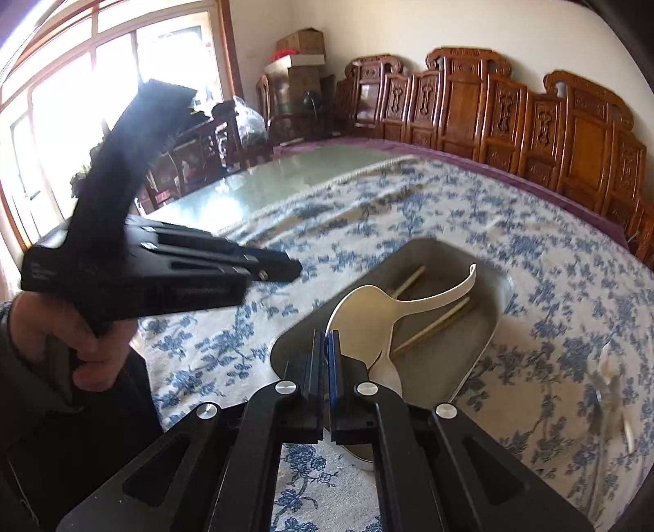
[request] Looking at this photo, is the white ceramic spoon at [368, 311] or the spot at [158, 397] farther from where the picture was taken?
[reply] spot at [158, 397]
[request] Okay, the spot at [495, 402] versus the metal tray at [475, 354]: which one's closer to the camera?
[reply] spot at [495, 402]
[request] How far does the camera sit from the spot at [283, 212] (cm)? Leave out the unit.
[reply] 45.8
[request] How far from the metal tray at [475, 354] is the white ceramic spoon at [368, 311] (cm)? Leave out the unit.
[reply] 13.1
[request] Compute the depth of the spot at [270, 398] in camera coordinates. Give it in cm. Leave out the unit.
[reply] 7.1
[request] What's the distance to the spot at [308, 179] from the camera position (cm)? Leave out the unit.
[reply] 60.2
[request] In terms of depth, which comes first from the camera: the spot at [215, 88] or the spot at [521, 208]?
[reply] spot at [521, 208]
